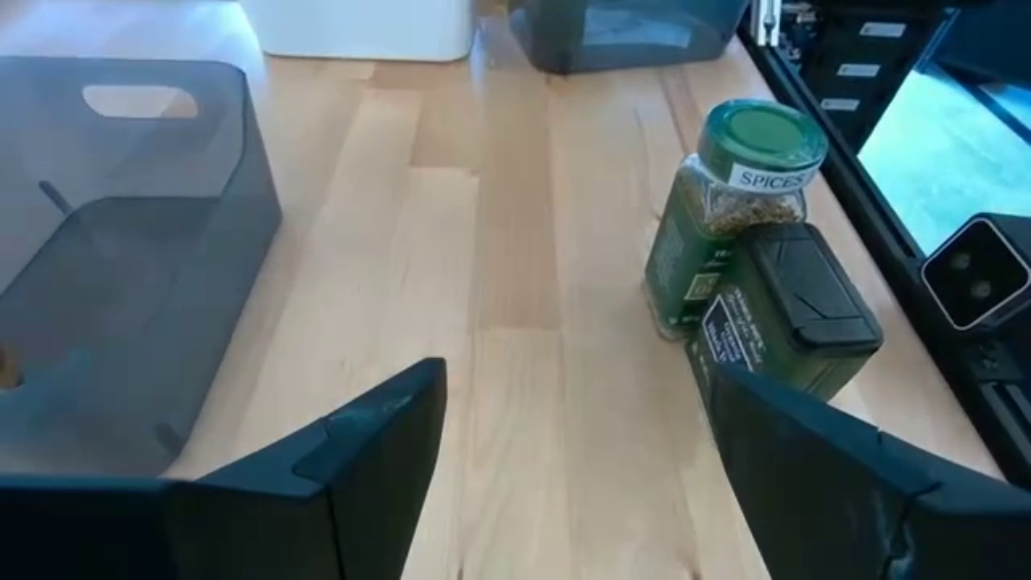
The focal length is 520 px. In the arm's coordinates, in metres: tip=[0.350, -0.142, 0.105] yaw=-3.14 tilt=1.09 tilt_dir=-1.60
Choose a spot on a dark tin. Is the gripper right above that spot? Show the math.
Dark tin: pixel (788, 314)
Where the gripper would land: (530, 557)
Error right in the picture: about 0.081 m
Error up in the picture: about 0.053 m
Picture right, in the arm's axes = (cos(yaw), sin(yaw)) = (cos(-3.14), sin(-3.14)) = (-1.000, -0.002)
Picture up, in the arm's axes = (-sin(yaw), cos(yaw)) = (0.002, -1.000)
Move = error right * picture right + error up * picture up = 0.081 * (-1.000, -0.002) + 0.053 * (0.002, -1.000) = (-0.081, -0.053) m
Target = tip + move = (0.350, -0.142) + (-0.081, -0.053) = (0.269, -0.195) m
Length of the move = sqrt((-0.081)^2 + (-0.053)^2) = 0.097 m
Lined up (within 0.02 m)? 0.097 >= 0.02, so no
